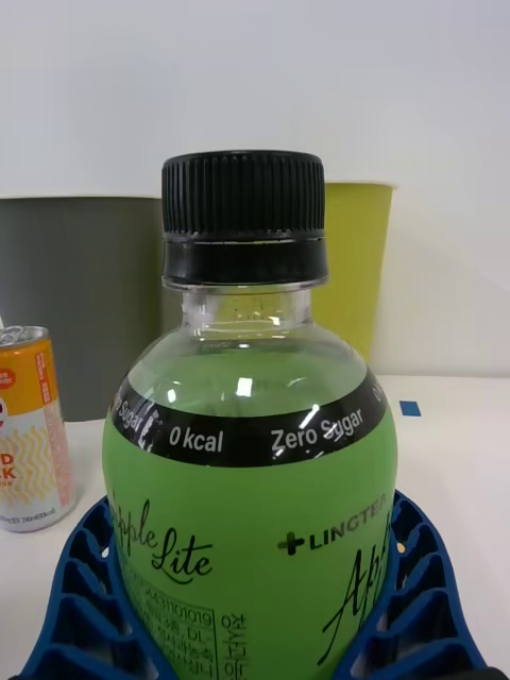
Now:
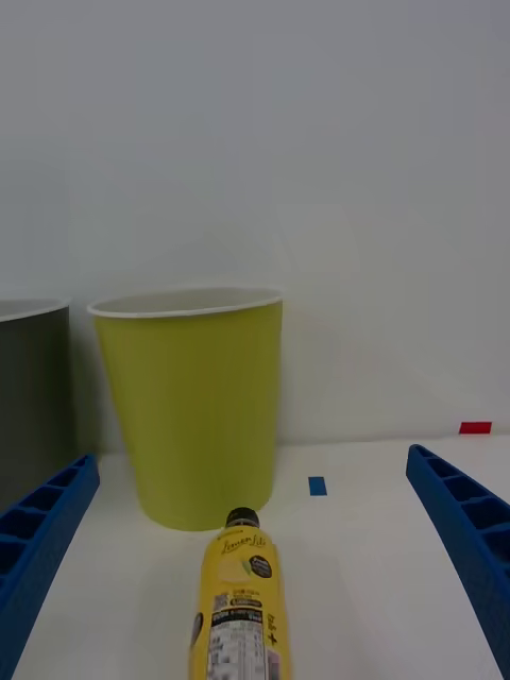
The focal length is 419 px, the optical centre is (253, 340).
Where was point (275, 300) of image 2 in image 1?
[387, 181]
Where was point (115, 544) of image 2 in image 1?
hidden
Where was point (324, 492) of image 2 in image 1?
[418, 413]
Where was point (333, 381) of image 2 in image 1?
[432, 305]
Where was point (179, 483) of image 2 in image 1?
hidden
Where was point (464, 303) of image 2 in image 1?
out of view
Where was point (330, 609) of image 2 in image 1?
[432, 510]
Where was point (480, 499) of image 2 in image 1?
on the gripper
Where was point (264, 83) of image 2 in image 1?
out of view
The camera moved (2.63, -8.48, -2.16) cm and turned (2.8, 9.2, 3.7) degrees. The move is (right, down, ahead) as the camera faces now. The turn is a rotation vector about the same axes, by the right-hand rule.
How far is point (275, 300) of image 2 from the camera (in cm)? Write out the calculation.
In image 1: (387, 181)
Lens distortion: small
With the camera's turn undone = (387, 181) rotated by (-2.8, -9.2, -3.7) degrees = (305, 203)
Disparity in y = 203 - 300 = -97 px
Pixels from centre = 203 - 340 = -137 px
Depth = (focal length * move down - pixels from centre * move ahead) / disparity = (419 * (-8.48) - (-137) * (-2.16)) / (-97) = (-3553.12 - 295.92) / (-97) = -3849.04 / (-97) = 39.7 cm
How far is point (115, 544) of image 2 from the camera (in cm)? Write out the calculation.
In image 1: hidden, so can't triangulate
Depth ≈ 41.1 cm
